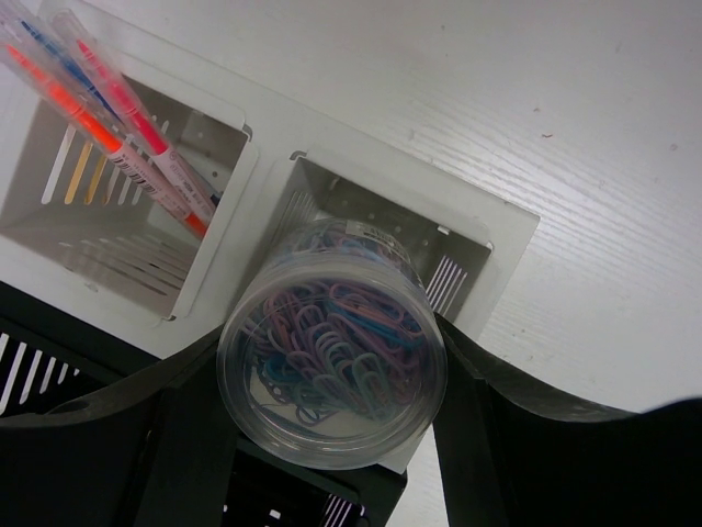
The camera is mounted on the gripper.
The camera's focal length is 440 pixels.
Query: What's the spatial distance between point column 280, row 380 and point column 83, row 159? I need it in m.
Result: 0.137 m.
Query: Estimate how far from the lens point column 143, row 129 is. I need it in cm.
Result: 16.2 cm.
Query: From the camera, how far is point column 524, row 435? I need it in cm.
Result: 6.0 cm.
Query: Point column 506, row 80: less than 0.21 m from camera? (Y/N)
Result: N.
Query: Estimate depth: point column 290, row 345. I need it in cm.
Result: 11.3 cm.
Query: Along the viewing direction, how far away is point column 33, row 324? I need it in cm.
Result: 16.4 cm.
